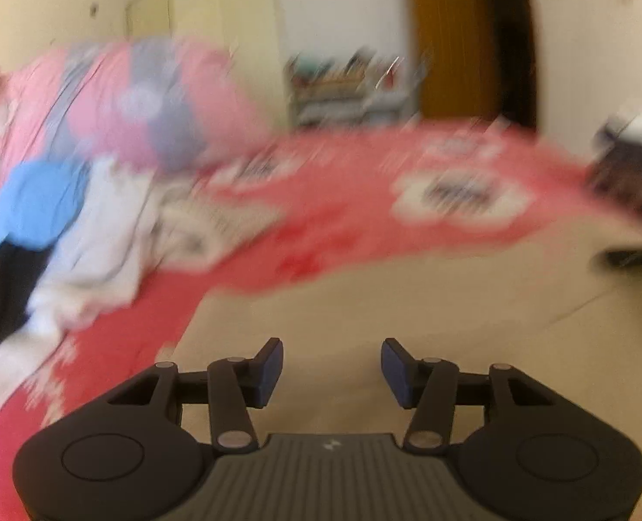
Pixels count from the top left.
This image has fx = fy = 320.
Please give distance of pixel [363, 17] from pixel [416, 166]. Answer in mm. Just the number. 2124
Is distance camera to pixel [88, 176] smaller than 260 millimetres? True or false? False
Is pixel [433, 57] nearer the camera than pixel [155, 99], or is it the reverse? pixel [155, 99]
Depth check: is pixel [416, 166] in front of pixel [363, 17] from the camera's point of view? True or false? True
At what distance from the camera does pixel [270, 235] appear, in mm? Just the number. 433
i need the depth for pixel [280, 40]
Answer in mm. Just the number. 1733
